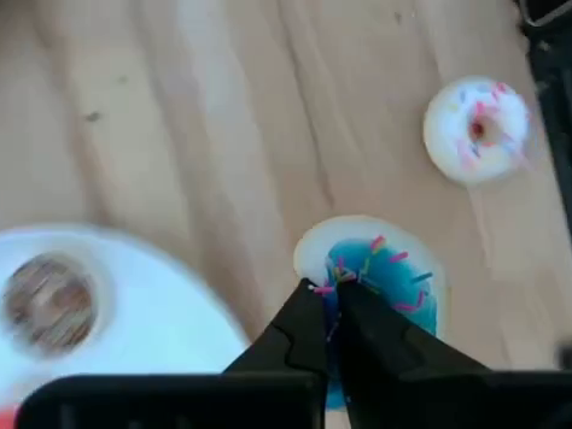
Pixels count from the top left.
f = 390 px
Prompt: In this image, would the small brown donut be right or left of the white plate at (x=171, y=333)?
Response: Left.

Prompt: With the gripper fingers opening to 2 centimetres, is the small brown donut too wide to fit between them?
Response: Yes.

